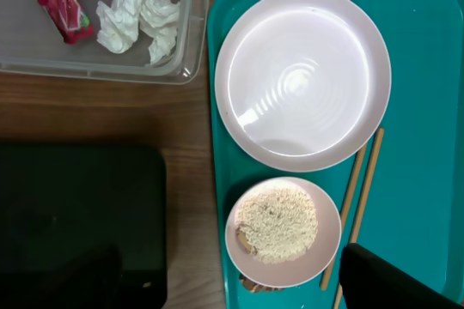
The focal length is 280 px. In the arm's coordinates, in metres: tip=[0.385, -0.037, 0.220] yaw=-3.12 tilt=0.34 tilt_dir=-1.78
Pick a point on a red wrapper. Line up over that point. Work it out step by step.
Red wrapper: at (64, 18)
Where the gripper would land: (215, 162)
Gap right in the image ≈ -0.138 m
Gap up in the image ≈ 0.136 m
Image right, in the arm's axes = (cos(yaw), sin(yaw)) = (cos(-3.12), sin(-3.12)) = (-1.000, -0.022)
Image up, in the arm's axes = (-sin(yaw), cos(yaw)) = (0.022, -1.000)
Move = gap right · image right + gap up · image up = -0.138 · (-1.000, -0.022) + 0.136 · (0.022, -1.000) = (0.141, -0.133) m
Target = tip + move = (0.385, -0.037) + (0.141, -0.133) = (0.526, -0.170) m
Distance to move = √(0.141² + (-0.133)²) = 0.194 m
Lined up already (within 0.02 m)? 0.194 ≥ 0.02, so no
